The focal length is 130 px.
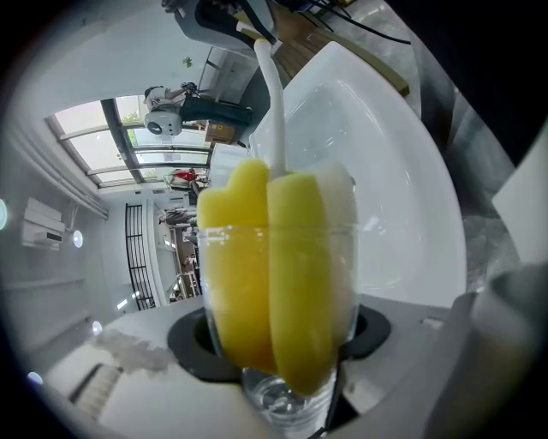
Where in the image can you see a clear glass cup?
(282,284)

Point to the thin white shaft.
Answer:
(274, 94)

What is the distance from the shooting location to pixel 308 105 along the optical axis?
264 mm

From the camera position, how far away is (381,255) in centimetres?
19.4
